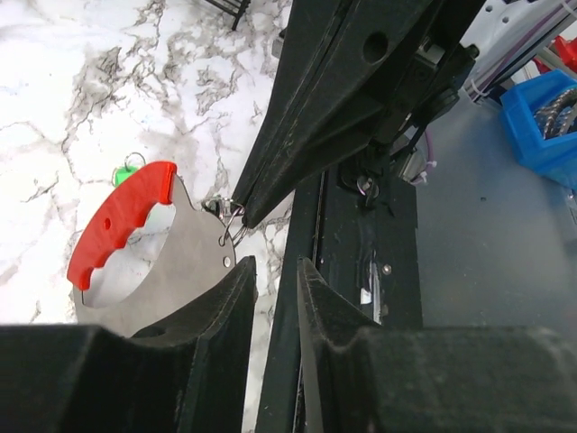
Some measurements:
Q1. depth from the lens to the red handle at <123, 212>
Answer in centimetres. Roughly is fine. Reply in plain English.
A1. Depth: 18 cm.

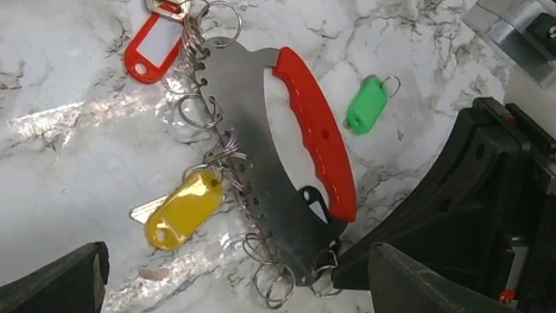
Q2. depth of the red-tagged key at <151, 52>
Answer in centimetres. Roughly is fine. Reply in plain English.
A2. Depth: 24 cm.

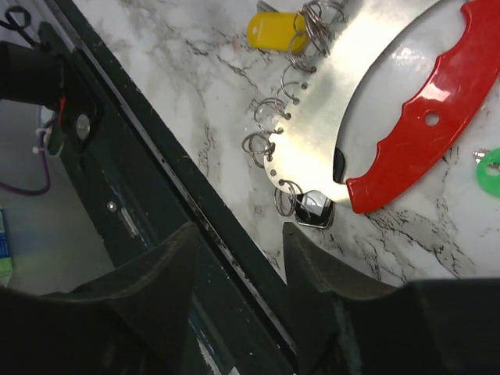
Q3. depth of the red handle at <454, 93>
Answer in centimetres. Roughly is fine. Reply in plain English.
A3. Depth: 14 cm.

